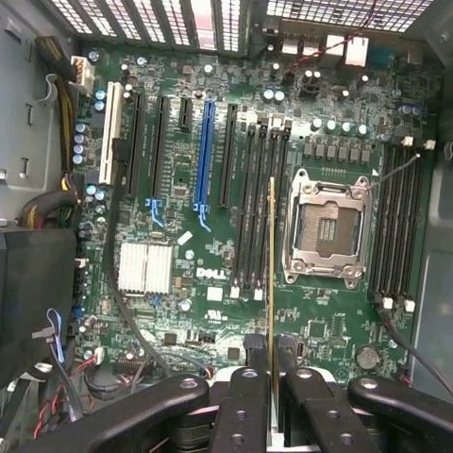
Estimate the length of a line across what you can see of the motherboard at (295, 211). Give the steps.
Actual span: about 30.5 cm
Endpoints: (85, 199), (424, 219)
Span in pixels = sqrt((424 - 85)^2 + (219 - 199)^2) = 340 px
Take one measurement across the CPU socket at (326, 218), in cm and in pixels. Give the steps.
Actual span: about 8.4 cm
Endpoints: (322, 275), (330, 182)
Span in pixels = sqrt((330 - 322)^2 + (275 - 182)^2) = 93 px
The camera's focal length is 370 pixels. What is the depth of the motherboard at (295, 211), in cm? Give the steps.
Distance from the camera = focal length * actual span / span in pixels = 370 * 30.5 / 340 = 33.2 cm
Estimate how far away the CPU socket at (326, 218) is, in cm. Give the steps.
Distance from the camera = focal length * actual span / span in pixels = 370 * 8.4 / 93 = 33.4 cm
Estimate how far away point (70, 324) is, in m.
0.322
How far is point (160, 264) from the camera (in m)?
0.328
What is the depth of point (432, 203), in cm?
34.1
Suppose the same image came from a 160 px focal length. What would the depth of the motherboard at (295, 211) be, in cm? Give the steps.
Distance from the camera = focal length * actual span / span in pixels = 160 * 30.5 / 340 = 14.4 cm
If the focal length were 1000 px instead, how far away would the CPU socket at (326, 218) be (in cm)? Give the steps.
Distance from the camera = focal length * actual span / span in pixels = 1000 * 8.4 / 93 = 90.3 cm
